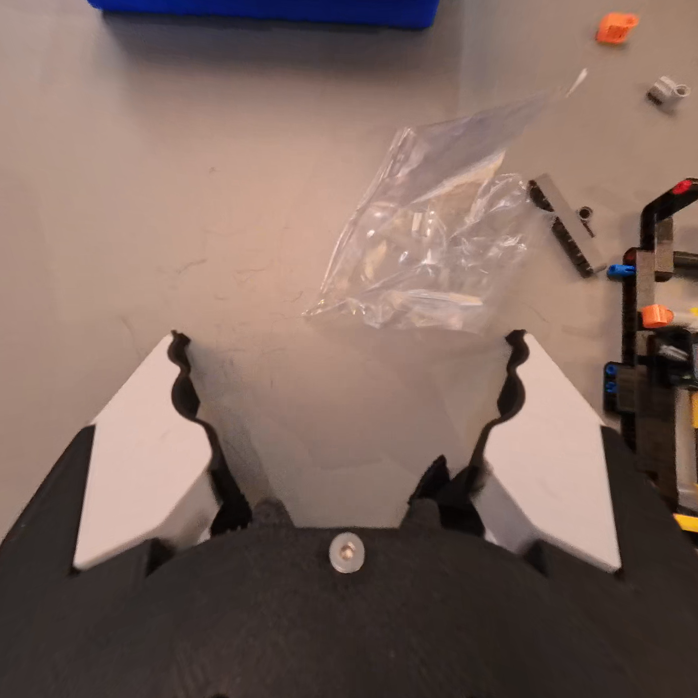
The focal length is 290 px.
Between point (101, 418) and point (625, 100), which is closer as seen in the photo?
point (101, 418)

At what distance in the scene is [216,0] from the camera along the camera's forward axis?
15.1 centimetres

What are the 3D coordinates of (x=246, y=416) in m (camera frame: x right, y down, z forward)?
(-0.047, 0.031, 0.135)

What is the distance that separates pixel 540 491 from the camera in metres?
0.06

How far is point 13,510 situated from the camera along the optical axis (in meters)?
0.13

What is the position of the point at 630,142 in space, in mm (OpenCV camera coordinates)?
(146, -108, 152)

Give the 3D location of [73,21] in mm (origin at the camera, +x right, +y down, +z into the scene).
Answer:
(-154, -183, 164)

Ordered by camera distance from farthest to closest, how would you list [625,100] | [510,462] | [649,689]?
[625,100]
[510,462]
[649,689]

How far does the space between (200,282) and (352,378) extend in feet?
0.29

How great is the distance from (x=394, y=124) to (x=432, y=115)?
0.02 m

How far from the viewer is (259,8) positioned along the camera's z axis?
0.15m

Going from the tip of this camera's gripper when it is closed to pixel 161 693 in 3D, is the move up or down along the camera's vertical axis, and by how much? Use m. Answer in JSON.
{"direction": "down", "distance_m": 0.058}

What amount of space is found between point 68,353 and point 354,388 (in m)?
0.14

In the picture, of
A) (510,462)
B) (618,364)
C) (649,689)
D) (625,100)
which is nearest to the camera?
(649,689)

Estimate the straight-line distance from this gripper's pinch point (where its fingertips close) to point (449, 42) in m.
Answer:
0.16

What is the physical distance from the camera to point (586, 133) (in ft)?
0.50

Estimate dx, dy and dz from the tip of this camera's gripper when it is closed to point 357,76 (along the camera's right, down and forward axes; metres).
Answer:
(0.005, -0.132, 0.007)

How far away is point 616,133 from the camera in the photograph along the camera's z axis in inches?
6.03

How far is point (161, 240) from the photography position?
14.7 cm

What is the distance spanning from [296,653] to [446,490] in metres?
0.11

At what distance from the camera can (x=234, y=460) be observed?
0.13 meters

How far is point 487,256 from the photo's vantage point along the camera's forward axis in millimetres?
145

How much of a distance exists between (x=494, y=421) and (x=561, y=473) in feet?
0.06

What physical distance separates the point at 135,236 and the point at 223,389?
0.09m

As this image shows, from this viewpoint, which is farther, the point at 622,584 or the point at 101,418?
the point at 101,418

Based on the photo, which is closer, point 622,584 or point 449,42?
point 622,584

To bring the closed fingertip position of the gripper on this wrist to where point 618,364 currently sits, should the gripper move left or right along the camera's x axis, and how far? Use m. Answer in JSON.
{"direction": "right", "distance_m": 0.120}
